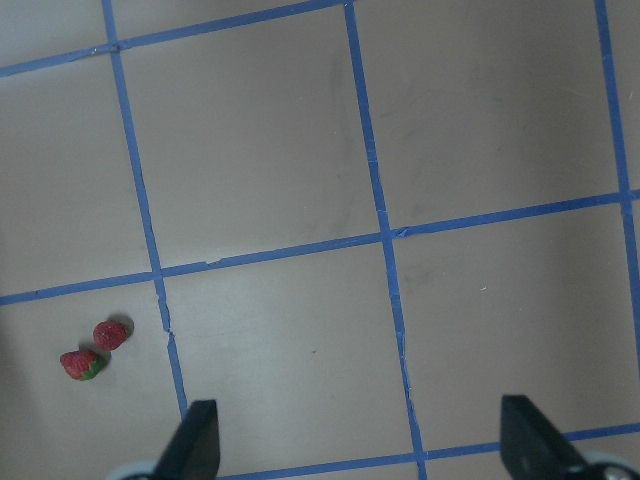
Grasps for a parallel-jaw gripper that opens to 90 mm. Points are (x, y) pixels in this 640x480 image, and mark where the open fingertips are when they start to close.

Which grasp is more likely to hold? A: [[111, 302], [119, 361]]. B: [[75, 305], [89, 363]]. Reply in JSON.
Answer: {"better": "A", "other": "misses"}

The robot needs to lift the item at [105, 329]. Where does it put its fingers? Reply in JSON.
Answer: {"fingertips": [[101, 311], [125, 353]]}

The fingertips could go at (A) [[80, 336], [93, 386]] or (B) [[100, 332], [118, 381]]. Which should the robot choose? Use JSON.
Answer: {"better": "A", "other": "misses"}

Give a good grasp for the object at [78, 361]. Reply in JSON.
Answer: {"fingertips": [[71, 338], [100, 384]]}

